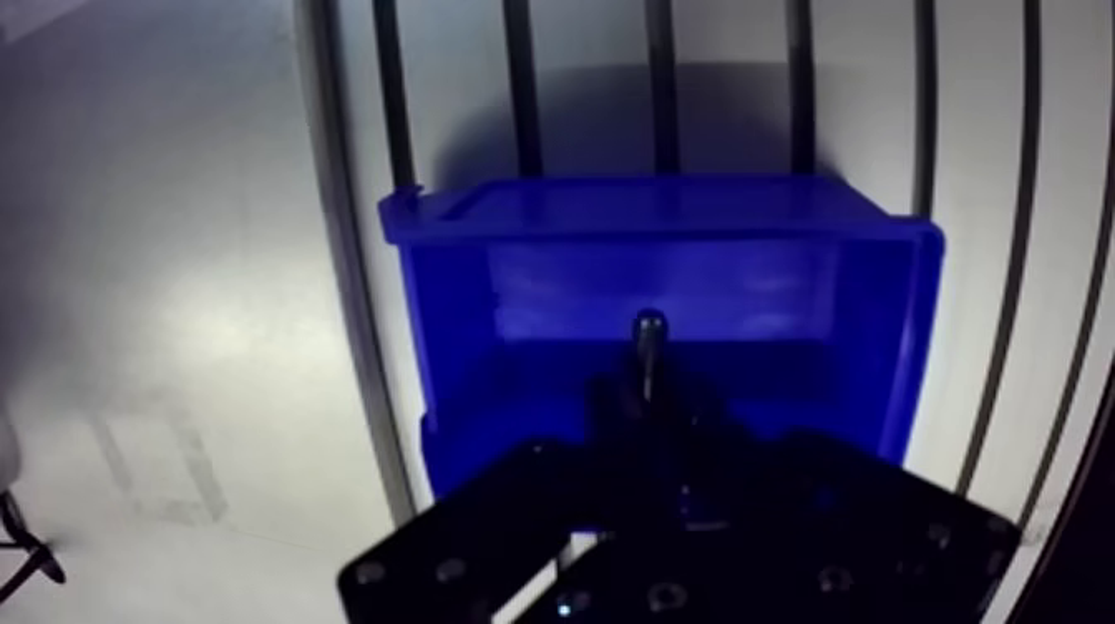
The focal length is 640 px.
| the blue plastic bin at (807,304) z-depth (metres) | 0.228 |
